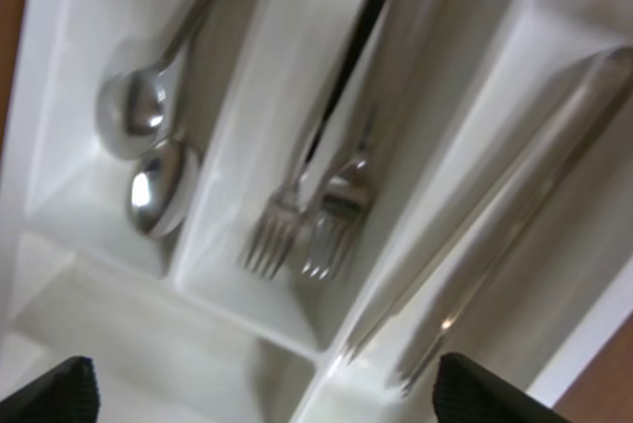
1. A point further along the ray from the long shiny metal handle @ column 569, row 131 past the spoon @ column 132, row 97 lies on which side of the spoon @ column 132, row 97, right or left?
left
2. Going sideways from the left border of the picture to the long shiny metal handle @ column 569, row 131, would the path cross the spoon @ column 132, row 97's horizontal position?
yes
